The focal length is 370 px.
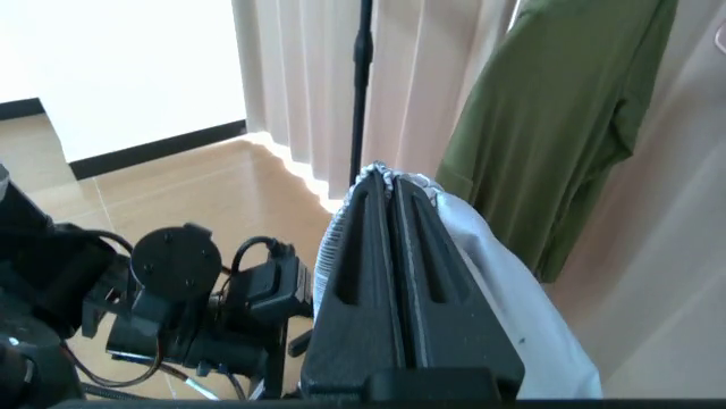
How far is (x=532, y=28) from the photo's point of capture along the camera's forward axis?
0.484 meters

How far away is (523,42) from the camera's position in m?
0.494

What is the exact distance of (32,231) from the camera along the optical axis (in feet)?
0.972
